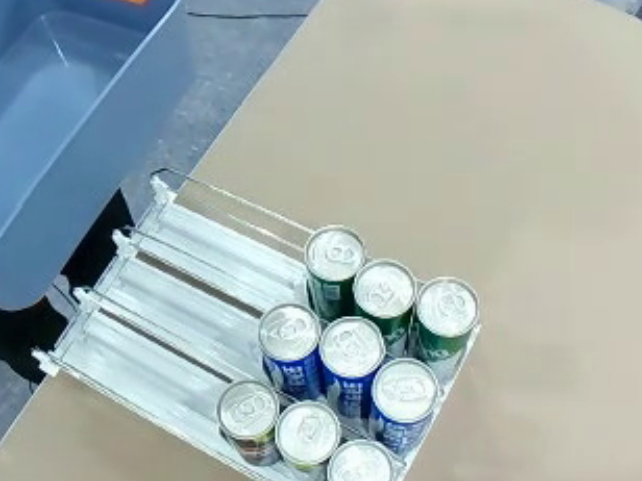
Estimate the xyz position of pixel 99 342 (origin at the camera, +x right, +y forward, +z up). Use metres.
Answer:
(-0.228, 0.746, -0.104)

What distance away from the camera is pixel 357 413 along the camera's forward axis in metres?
0.658

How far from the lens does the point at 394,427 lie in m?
0.570

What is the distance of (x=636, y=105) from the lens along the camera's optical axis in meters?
0.859

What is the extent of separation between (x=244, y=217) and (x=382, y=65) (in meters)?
0.260

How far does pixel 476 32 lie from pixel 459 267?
329 mm

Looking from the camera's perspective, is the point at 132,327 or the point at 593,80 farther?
the point at 593,80

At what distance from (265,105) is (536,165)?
320 mm

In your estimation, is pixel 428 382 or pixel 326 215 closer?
pixel 428 382

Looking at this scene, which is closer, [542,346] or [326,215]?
[542,346]

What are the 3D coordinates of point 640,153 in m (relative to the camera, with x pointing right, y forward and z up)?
(0.377, 0.828, 0.107)

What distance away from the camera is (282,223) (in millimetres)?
802

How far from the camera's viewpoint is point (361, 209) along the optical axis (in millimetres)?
807

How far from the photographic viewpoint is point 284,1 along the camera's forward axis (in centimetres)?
221.1

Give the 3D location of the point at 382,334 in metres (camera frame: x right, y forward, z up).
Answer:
(0.053, 0.632, -0.078)

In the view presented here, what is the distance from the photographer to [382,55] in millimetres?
903

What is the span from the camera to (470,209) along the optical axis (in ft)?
2.632

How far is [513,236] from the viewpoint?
0.785 metres

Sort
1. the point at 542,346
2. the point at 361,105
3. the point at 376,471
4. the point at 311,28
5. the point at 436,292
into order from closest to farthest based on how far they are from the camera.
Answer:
1. the point at 376,471
2. the point at 436,292
3. the point at 542,346
4. the point at 361,105
5. the point at 311,28

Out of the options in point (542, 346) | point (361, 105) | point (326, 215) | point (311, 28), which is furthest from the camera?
point (311, 28)

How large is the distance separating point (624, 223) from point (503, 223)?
14.0 cm

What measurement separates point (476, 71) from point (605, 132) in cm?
17.0

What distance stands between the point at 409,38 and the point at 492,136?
0.172 metres
